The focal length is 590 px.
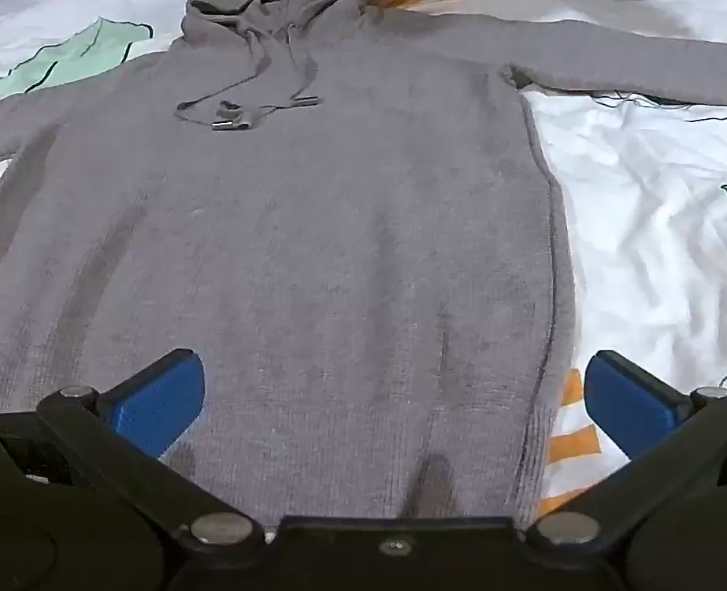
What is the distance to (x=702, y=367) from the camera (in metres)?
0.220

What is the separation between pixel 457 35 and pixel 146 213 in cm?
29.7

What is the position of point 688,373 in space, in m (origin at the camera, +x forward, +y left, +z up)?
(0.222, -0.137, -0.037)

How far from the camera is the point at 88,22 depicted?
2.235 feet

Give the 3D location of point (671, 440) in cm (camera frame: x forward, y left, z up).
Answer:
(7.4, -4.3, -2.2)

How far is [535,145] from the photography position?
0.335 meters

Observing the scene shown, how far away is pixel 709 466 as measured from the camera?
0.223ft

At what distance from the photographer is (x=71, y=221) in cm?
36.5

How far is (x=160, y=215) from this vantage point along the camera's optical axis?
354mm

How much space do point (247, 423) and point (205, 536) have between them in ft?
0.610

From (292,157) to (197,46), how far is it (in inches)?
9.72

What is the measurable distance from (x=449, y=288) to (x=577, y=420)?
3.40 inches

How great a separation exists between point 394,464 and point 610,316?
11.9 centimetres

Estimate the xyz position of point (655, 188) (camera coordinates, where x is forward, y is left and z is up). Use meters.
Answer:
(0.304, -0.168, 0.058)

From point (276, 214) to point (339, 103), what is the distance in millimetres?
127

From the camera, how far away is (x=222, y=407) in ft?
0.810

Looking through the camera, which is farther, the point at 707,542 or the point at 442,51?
the point at 442,51

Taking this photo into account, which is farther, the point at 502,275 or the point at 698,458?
the point at 502,275

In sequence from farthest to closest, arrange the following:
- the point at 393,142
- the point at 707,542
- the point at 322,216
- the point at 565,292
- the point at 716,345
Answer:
1. the point at 393,142
2. the point at 322,216
3. the point at 565,292
4. the point at 716,345
5. the point at 707,542

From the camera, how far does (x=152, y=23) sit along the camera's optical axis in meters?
0.636

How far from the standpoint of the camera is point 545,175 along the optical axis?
313 millimetres

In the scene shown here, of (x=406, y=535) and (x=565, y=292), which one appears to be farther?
(x=565, y=292)

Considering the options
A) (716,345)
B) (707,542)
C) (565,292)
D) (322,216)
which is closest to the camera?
(707,542)
